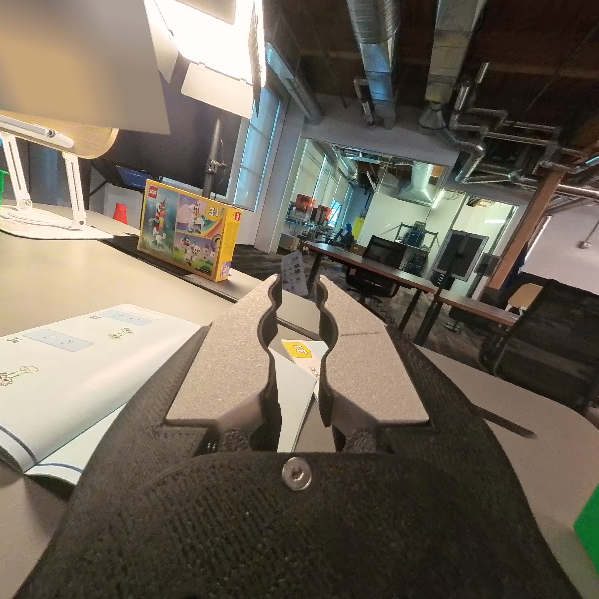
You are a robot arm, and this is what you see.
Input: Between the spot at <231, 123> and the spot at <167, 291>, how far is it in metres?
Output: Estimated: 2.20 metres.
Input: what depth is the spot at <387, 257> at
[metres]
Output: Approximately 3.07 metres.
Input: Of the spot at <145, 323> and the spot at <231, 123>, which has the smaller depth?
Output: The spot at <145, 323> is closer.
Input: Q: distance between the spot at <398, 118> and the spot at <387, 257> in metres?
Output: 2.89 metres or so.
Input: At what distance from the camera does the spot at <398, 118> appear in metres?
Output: The spot at <398, 118> sits about 4.26 metres away.
